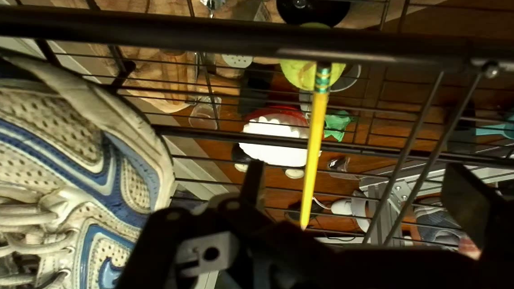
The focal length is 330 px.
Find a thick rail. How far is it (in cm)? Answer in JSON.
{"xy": [224, 36], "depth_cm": 14.0}
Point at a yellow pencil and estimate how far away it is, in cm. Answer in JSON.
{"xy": [315, 130], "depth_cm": 18.1}
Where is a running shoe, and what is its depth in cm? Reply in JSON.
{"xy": [79, 176], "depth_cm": 15.0}
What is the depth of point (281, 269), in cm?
8.7
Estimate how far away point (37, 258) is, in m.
0.183
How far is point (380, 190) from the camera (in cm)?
71.9
